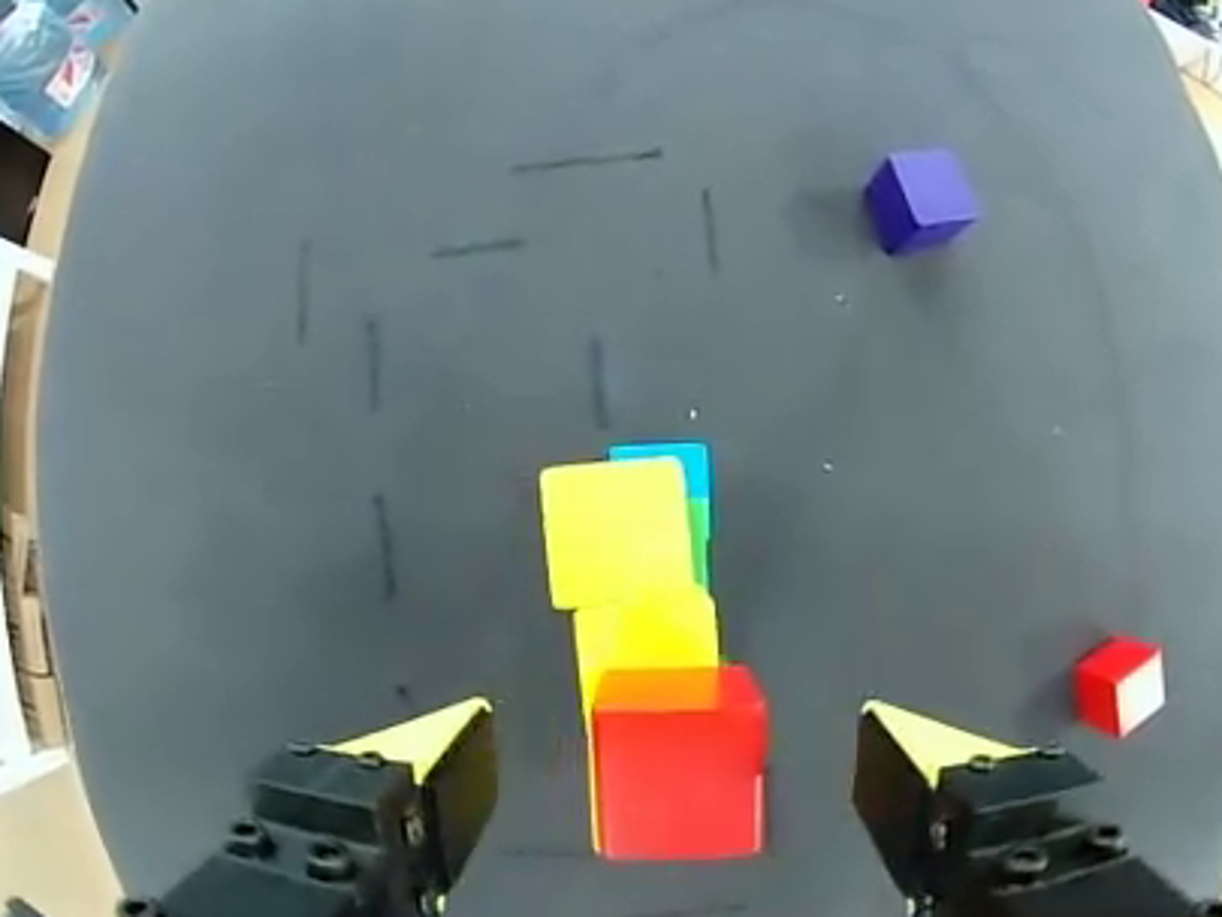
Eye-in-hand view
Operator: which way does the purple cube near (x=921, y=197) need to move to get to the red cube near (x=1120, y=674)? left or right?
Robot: Right
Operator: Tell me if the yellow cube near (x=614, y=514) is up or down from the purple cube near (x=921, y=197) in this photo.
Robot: Down
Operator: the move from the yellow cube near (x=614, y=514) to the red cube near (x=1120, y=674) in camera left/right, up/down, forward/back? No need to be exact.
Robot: 196 mm right / 73 mm down / 71 mm forward
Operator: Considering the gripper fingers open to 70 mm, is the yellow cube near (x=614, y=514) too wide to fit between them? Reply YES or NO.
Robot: NO
